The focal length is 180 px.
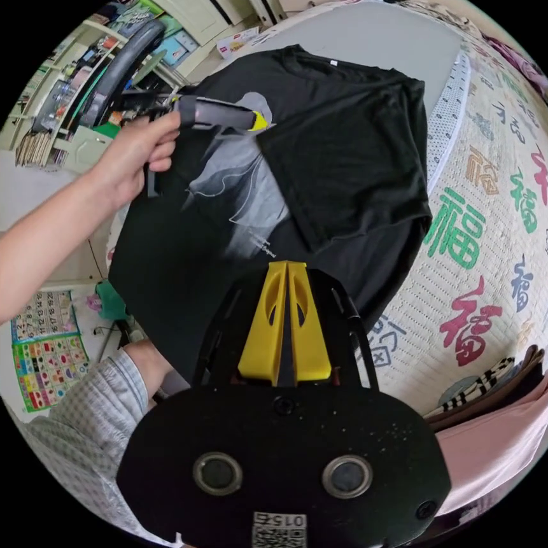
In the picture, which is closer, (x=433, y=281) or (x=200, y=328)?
(x=433, y=281)

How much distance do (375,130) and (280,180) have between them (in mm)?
194

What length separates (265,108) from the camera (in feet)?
0.93

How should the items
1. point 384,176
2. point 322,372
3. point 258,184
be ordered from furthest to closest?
point 258,184
point 384,176
point 322,372

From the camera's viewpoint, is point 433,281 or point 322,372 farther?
point 433,281

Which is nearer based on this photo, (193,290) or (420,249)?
(420,249)

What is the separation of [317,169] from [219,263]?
0.24 metres

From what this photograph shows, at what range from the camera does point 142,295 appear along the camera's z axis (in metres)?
0.42

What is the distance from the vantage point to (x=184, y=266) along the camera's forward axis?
361 millimetres

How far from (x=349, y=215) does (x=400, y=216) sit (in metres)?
0.08

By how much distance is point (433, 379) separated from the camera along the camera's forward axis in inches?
8.65

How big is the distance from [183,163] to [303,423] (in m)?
0.49

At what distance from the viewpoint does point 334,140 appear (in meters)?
0.24

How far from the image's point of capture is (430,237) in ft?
0.73

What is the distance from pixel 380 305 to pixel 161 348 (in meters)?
0.53

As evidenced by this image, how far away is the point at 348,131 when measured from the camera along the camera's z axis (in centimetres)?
23.5

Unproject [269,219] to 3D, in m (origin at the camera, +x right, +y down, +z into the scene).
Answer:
(-0.008, -0.090, 0.292)

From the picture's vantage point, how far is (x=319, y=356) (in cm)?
6.4

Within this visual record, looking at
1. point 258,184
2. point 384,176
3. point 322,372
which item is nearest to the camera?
point 322,372

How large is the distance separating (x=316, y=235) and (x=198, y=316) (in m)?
0.28

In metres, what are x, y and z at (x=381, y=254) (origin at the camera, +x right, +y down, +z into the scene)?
(0.164, -0.030, 0.242)

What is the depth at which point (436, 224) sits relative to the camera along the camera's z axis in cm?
21.6

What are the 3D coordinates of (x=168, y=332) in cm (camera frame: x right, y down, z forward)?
(-26.8, 14.6, 39.9)
